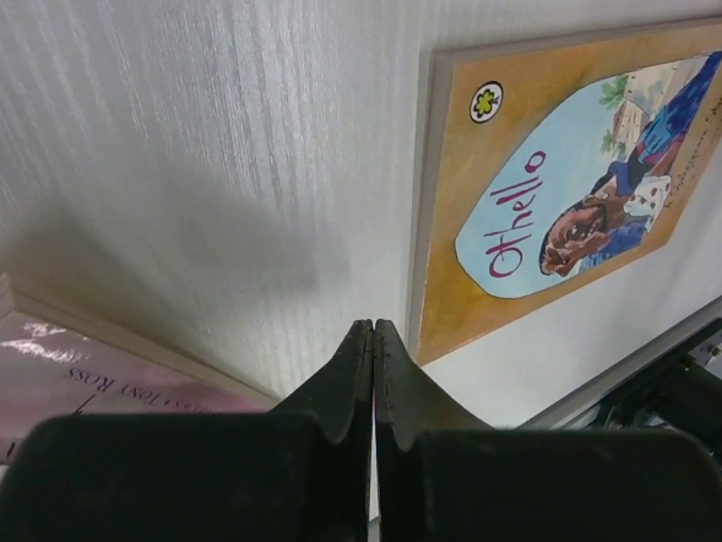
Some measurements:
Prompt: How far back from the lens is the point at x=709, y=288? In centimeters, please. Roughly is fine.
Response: 41

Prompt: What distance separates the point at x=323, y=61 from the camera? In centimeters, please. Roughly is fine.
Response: 12

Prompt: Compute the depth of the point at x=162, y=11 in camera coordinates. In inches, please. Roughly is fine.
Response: 4

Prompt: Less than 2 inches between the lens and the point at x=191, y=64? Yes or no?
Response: No.

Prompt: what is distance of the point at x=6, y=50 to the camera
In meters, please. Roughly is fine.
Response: 0.09

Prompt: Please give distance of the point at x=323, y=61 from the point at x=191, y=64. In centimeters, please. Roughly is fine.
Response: 3

